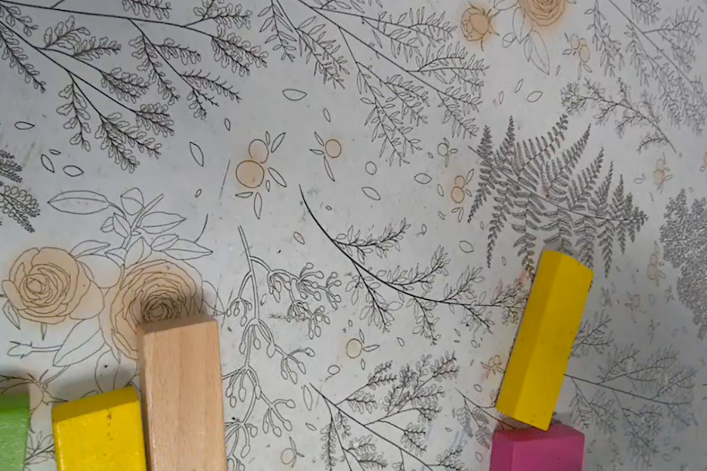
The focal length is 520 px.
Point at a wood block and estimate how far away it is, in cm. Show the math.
Pixel: (176, 345)
Endpoints: (147, 440), (224, 435)
Span in the image = √((224 − 147)² + (440 − 435)²) = 77 px
True span ≈ 3.0 cm
Depth = focal length × true span ÷ span in the image = 520 × 3.0 ÷ 77 = 20.3 cm
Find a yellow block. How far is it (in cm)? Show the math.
Pixel: (564, 278)
Endpoints: (521, 420), (569, 256)
Span in the image = √((569 − 521)² + (420 − 256)²) = 171 px
True span ≈ 8.9 cm
Depth = focal length × true span ÷ span in the image = 520 × 8.9 ÷ 171 = 27.1 cm
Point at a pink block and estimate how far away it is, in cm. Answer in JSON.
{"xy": [533, 458], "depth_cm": 29.2}
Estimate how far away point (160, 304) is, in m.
0.211
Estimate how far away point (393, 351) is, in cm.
26.3
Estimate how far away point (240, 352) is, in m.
0.227
